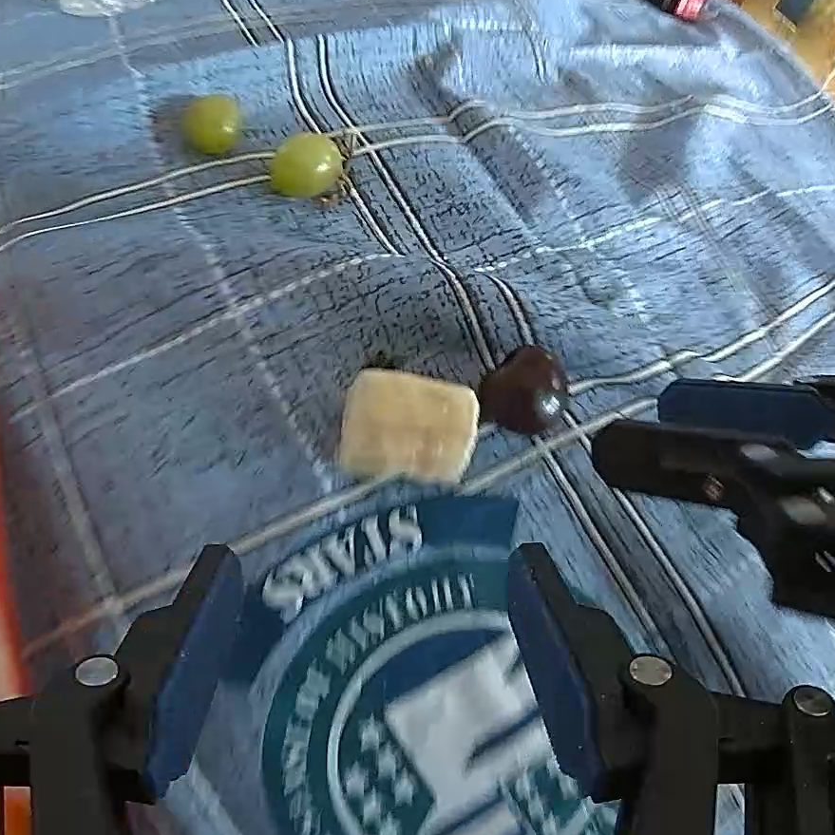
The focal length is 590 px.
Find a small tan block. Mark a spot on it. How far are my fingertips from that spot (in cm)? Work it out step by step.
Where the fingertips would meet: at (371, 557), depth: about 13.1 cm
Small tan block: at (404, 422), depth: about 15.8 cm
Ahead = object depth - fingertip depth = 15.8 - 13.1 = 2.7 cm
Right of the fingertips: about 0.9 cm
Down from the fingertips: about -3.0 cm
Total distance = sqrt(ahead^2 + right^2 + down^2) = sqrt(2.7^2 + 0.9^2 + (-3.0)^2) = 4.1 cm
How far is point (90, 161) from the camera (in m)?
0.209
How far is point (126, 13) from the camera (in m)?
0.269
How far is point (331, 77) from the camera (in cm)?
24.1
